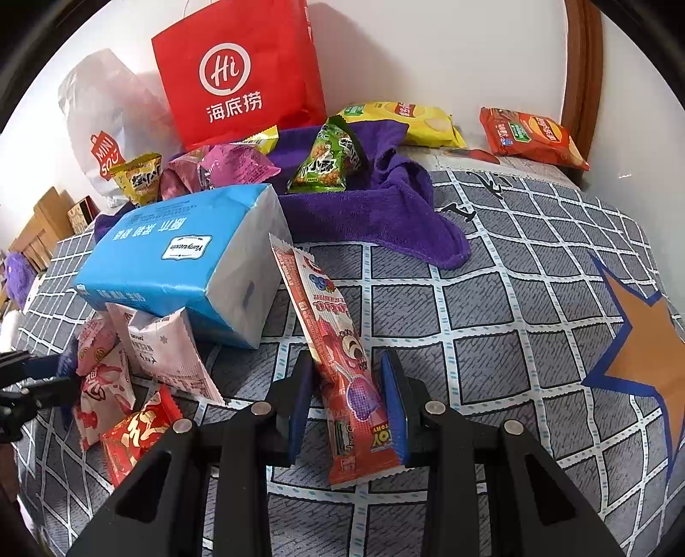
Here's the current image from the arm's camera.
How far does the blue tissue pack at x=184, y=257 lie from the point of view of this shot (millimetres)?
approx. 103 mm
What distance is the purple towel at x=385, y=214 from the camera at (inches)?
approx. 6.3 in
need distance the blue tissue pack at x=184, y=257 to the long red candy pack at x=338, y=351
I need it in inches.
approx. 3.2 in
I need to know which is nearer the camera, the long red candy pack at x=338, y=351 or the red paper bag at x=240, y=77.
the long red candy pack
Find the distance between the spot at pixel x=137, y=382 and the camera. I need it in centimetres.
approx. 12.1 cm
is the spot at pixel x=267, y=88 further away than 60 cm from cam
nope
